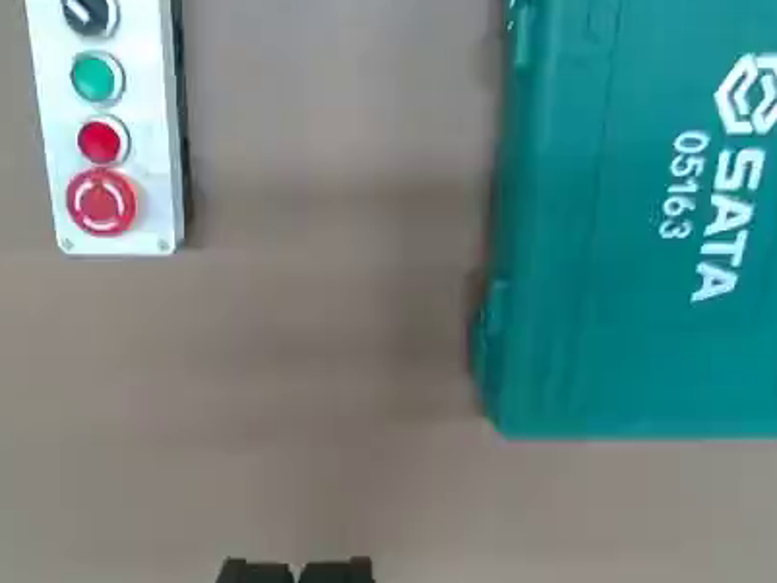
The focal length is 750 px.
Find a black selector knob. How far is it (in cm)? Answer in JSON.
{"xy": [92, 10], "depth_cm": 38.6}
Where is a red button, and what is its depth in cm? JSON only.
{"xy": [99, 194], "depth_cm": 41.8}
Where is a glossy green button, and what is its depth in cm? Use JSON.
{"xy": [95, 72], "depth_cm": 40.1}
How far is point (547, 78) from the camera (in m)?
0.412
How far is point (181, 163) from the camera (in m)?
0.485
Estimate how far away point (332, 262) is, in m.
0.524
